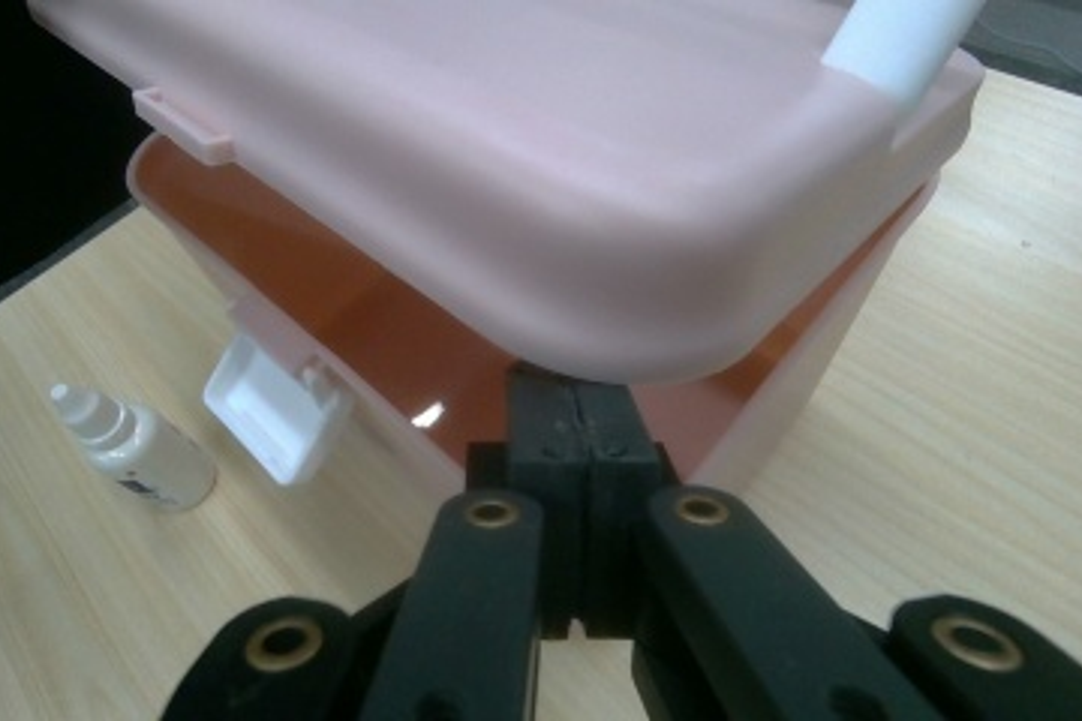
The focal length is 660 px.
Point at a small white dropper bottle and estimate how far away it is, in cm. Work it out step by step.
Pixel: (139, 449)
Opposite edges: (106, 472), (151, 412)
Span in pixels = sqrt((151 - 106)^2 + (472 - 412)^2) = 75 px
Actual span: about 2.7 cm
Depth = focal length * actual span / span in pixels = 660 * 2.7 / 75 = 23.8 cm
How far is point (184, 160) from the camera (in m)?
0.237
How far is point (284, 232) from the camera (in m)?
0.287
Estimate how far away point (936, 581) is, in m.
0.230
